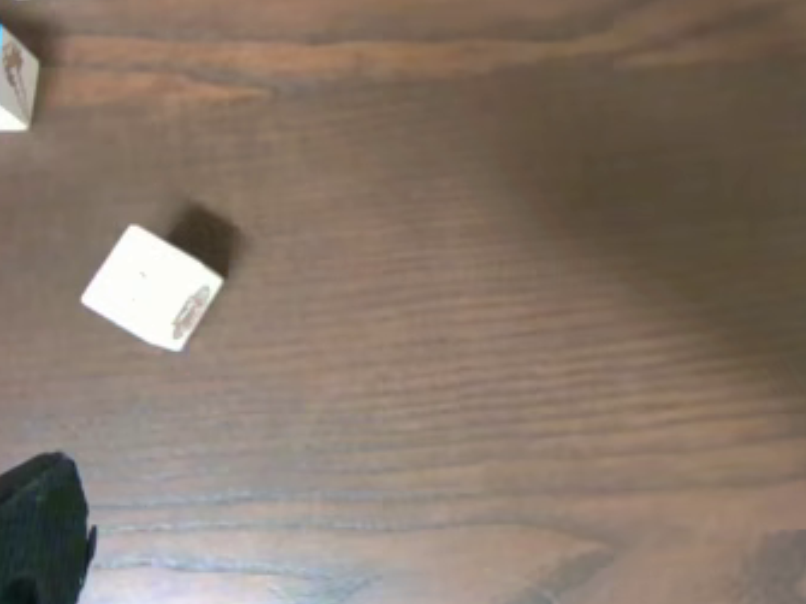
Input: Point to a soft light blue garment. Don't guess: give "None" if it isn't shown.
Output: None
